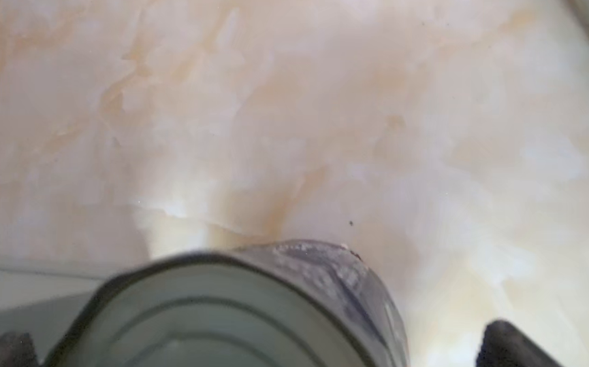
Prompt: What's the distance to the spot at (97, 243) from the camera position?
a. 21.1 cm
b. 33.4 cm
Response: a

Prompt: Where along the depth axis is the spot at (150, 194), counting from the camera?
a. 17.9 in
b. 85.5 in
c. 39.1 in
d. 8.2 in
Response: d

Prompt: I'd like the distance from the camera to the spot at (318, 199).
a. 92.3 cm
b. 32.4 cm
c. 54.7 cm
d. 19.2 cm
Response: d

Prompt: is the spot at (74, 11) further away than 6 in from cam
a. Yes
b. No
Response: a

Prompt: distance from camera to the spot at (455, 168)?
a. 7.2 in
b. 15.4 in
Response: a

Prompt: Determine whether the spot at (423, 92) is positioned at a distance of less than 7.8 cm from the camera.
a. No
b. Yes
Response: a

